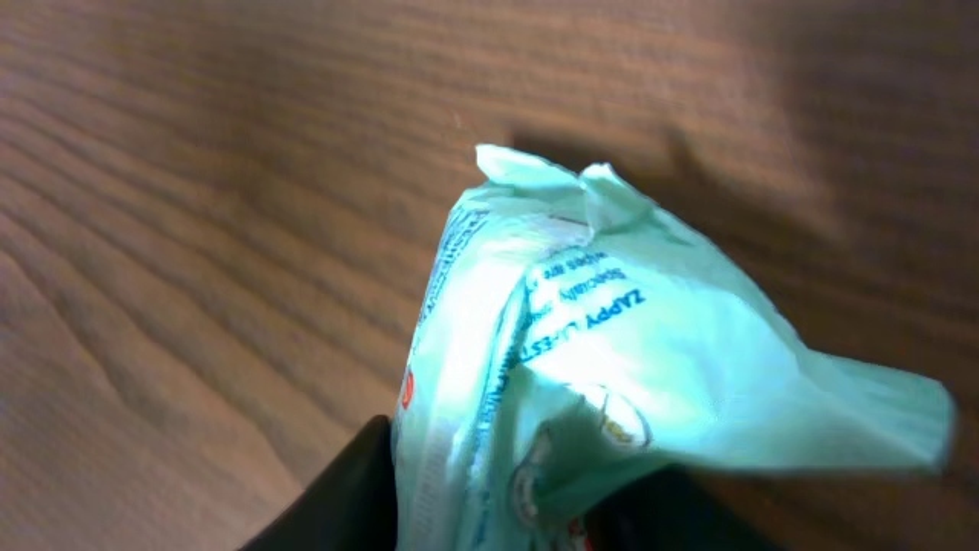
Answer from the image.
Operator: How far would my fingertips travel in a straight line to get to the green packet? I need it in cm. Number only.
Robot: 3
